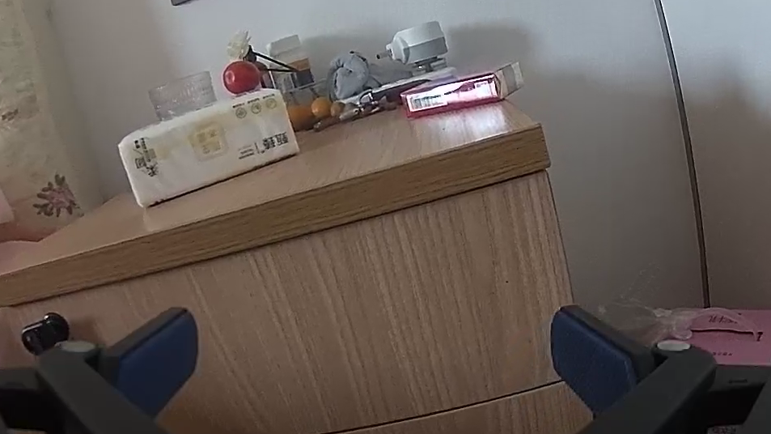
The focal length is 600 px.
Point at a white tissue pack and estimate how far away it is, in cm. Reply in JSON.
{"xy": [218, 142], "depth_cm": 44.9}
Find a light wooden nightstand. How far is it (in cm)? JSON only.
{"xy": [371, 288], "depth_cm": 35.2}
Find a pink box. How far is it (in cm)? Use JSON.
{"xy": [735, 335], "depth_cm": 57.1}
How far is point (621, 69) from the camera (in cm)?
76.9
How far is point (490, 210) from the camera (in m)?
0.336
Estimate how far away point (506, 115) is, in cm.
37.8
